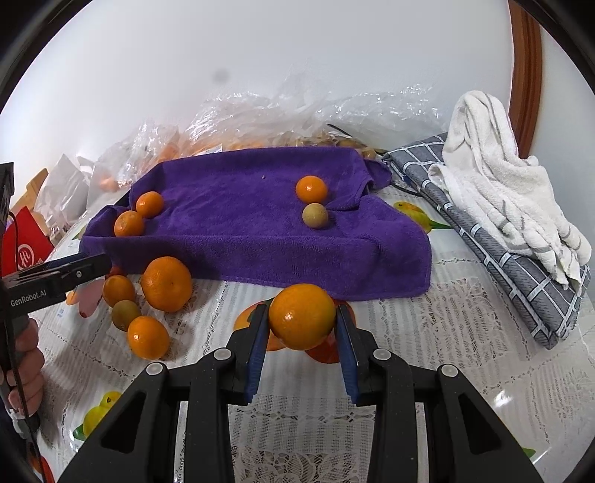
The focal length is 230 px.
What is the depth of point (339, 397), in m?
0.113
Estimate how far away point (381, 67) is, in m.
0.296
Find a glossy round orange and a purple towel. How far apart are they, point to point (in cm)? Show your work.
Glossy round orange: pixel (311, 188), depth ≈ 23.2 cm
Purple towel: pixel (230, 219), depth ≈ 23.7 cm
Offset in the image plane ≈ 9.1 cm
Depth offset = 23.7 - 23.2 = 0.5 cm
Straight-line distance = √(offset in the image plane² + depth offset²) = √(9.1² + 0.5²) = 9.1 cm
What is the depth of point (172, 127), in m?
0.365
